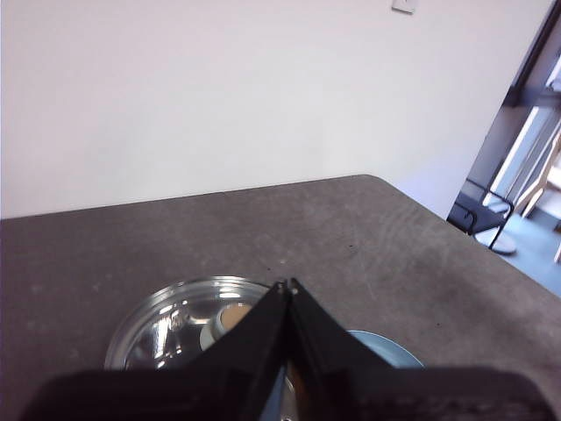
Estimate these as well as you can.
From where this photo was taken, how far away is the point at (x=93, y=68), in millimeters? It's roughly 670 millimeters from the lens.
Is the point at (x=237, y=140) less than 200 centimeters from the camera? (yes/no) yes
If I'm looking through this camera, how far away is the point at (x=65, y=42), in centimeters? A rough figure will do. Around 63 centimeters.
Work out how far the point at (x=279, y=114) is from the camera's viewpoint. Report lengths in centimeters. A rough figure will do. Looks like 95 centimeters.
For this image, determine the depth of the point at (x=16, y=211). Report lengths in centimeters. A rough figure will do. It's 72 centimeters away.
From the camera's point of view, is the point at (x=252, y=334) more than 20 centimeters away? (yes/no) no
